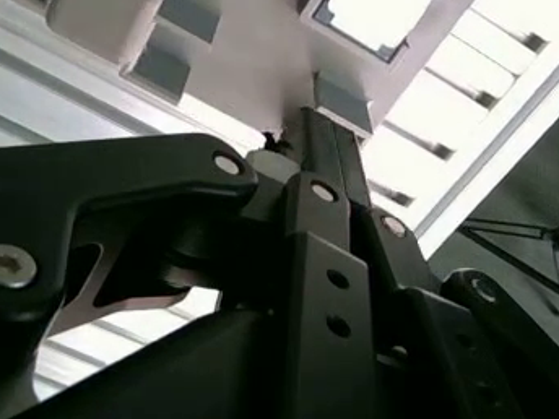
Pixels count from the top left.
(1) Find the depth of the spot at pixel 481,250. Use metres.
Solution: 1.493
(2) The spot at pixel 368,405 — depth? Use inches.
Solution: 2.9
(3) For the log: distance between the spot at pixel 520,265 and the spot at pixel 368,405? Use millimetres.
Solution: 1217
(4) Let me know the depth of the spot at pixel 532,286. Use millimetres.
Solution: 1543
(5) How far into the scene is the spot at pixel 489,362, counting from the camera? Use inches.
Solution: 3.6
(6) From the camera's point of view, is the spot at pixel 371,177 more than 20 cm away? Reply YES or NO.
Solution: YES
